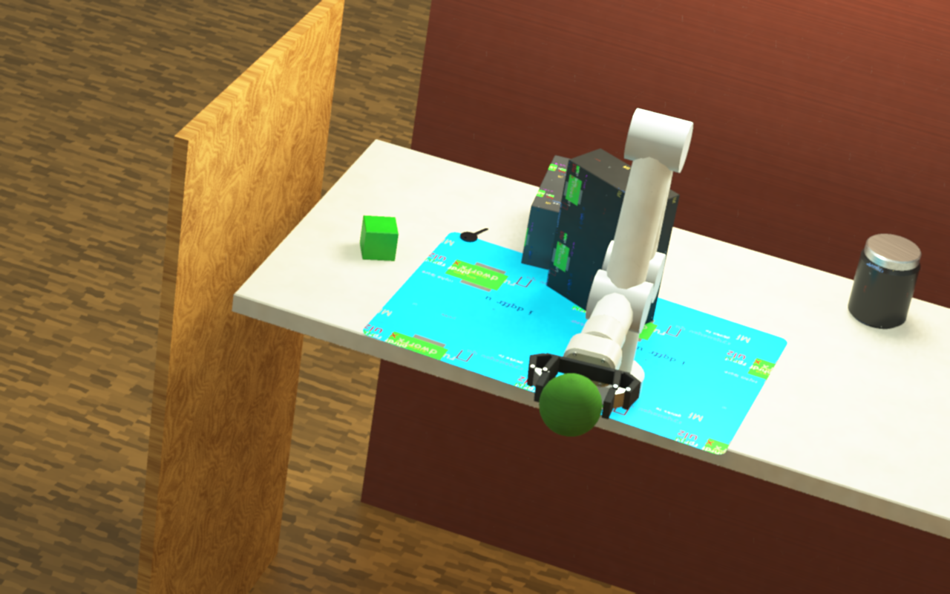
(1) Which is closer: the ball near (570,405), the cube near (378,237)? Reply in plain English.
Solution: Comparing the ball near (570,405) with the cube near (378,237), the nearer to the camera is the ball.
(2) Tell me if the jar near (885,281) would slide into a 4 cm opening without touching the sides.
Solution: no
(3) What's the biggest dimension of the jar near (885,281)? Round it. Reply in plain English.
Solution: The real-world length of the jar near (885,281) comes to approximately 13 cm.
(4) Estimate depth: the jar near (885,281). Round it. Reply in plain English.
Solution: The camera is separated from the jar near (885,281) by 327 cm.
(5) gripper aperture needed for the ball near (570,405)? Round it. Reply in plain English.
Solution: Edge to edge, the ball near (570,405) spans 7 cm.
